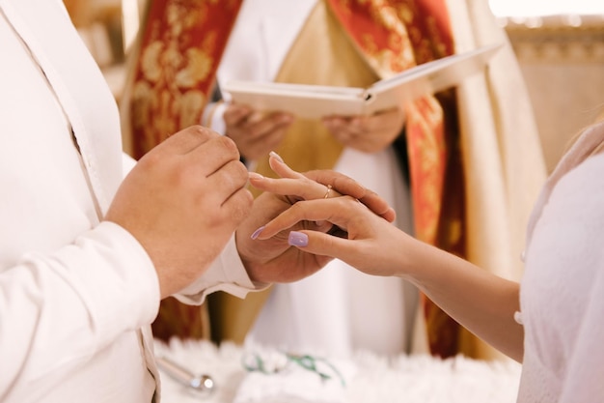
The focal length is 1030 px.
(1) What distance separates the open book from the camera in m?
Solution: 1.22 metres
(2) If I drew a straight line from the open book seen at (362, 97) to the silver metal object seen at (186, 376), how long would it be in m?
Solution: 0.42 metres
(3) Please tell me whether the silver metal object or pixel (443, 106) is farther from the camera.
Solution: pixel (443, 106)
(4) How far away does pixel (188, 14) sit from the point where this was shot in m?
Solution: 1.56 metres
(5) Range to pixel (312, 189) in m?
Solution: 0.92 metres
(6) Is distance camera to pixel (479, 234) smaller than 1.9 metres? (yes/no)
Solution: yes
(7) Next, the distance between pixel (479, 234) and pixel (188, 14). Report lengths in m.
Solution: 0.54 metres
